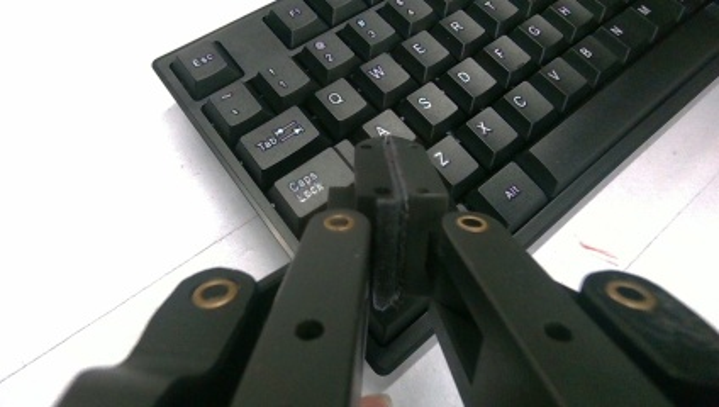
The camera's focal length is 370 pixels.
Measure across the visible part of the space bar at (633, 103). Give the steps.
Actual span ≈ 1.6 cm
Edge pixels: (616, 82), (644, 116)
Span in the image = sqrt((644 - 616)^2 + (116 - 82)^2) = 44 px
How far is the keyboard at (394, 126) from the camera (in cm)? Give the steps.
Actual span ≈ 16.2 cm
Edge pixels: (195, 126), (660, 126)
Span in the image = 660 - 195 = 465 px
Depth = focal length * actual span / span in the image = 370 * 16.2 / 465 = 12.9 cm
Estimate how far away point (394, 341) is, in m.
0.097
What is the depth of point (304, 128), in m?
0.116
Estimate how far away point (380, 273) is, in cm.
8.5
